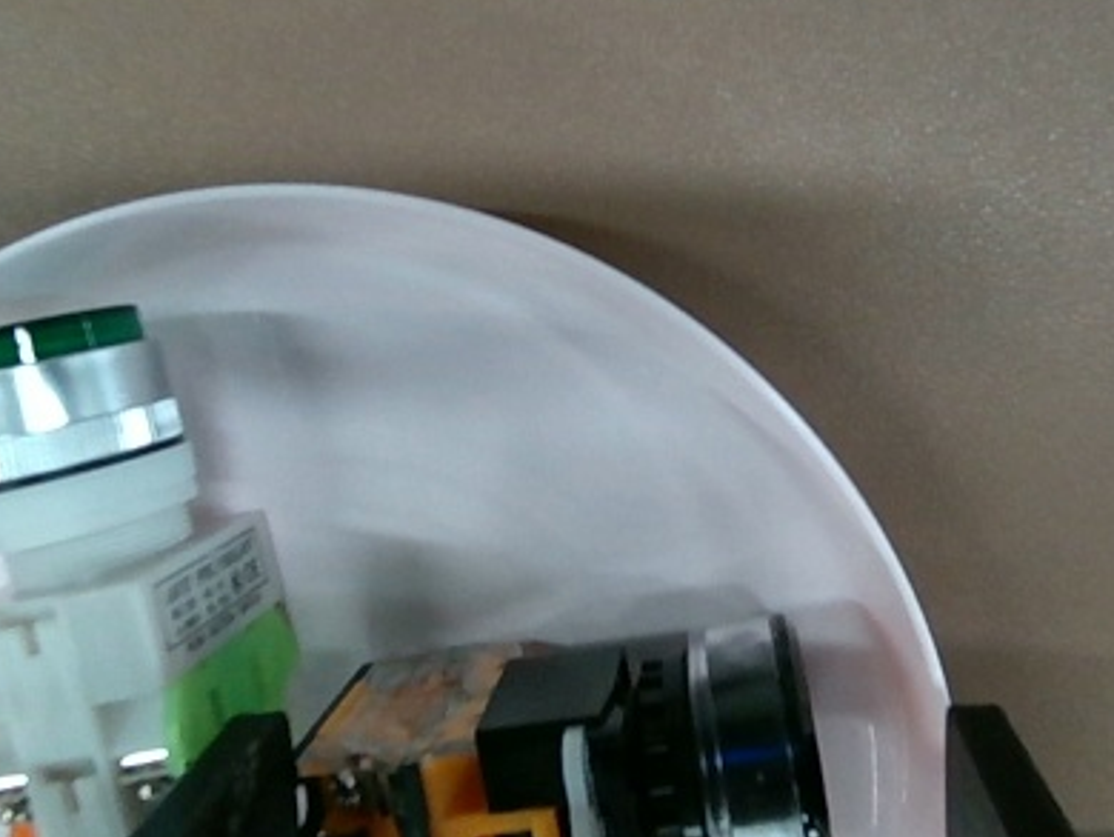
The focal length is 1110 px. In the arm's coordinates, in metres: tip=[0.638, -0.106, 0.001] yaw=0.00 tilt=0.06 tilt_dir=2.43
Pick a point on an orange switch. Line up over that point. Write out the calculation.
Orange switch: at (558, 795)
Where the gripper would land: (619, 729)
Gap right in the picture ≈ -0.005 m
Gap up in the picture ≈ 0.003 m
Picture right, in the arm's axes = (cos(yaw), sin(yaw)) = (cos(0.00), sin(0.00)) = (1.000, 0.000)
Picture up, in the arm's axes = (-sin(yaw), cos(yaw)) = (0.000, 1.000)
Move = gap right × picture right + gap up × picture up = -0.005 × (1.000, 0.000) + 0.003 × (0.000, 1.000) = (-0.005, 0.003) m
Target = tip + move = (0.638, -0.106) + (-0.005, 0.003) = (0.633, -0.103) m
Distance to move = √((-0.005)² + 0.003²) = 0.006 m
Lined up before the move (within 0.02 m)? 0.006 < 0.02, so yes
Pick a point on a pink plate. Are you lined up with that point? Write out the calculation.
Pink plate: at (487, 355)
Where the gripper would land: (619, 729)
Gap right in the picture ≈ -0.019 m
Gap up in the picture ≈ 0.056 m
Picture right, in the arm's axes = (cos(yaw), sin(yaw)) = (cos(0.00), sin(0.00)) = (1.000, 0.000)
Picture up, in the arm's axes = (-sin(yaw), cos(yaw)) = (0.000, 1.000)
Move = gap right × picture right + gap up × picture up = -0.019 × (1.000, 0.000) + 0.056 × (0.000, 1.000) = (-0.019, 0.056) m
Target = tip + move = (0.638, -0.106) + (-0.019, 0.056) = (0.619, -0.050) m
Distance to move = √((-0.019)² + 0.056²) = 0.059 m
Lined up (within 0.02 m)? 0.059 ≥ 0.02, so no
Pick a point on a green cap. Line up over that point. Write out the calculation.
Green cap: at (49, 341)
Where the gripper would land: (619, 729)
Gap right in the picture ≈ -0.071 m
Gap up in the picture ≈ 0.061 m
Picture right, in the arm's axes = (cos(yaw), sin(yaw)) = (cos(0.00), sin(0.00)) = (1.000, 0.000)
Picture up, in the arm's axes = (-sin(yaw), cos(yaw)) = (0.000, 1.000)
Move = gap right × picture right + gap up × picture up = -0.071 × (1.000, 0.000) + 0.061 × (0.000, 1.000) = (-0.071, 0.061) m
Target = tip + move = (0.638, -0.106) + (-0.071, 0.061) = (0.567, -0.045) m
Distance to move = √((-0.071)² + 0.061²) = 0.094 m
Lined up before the move (within 0.02 m)? 0.094 ≥ 0.02, so no
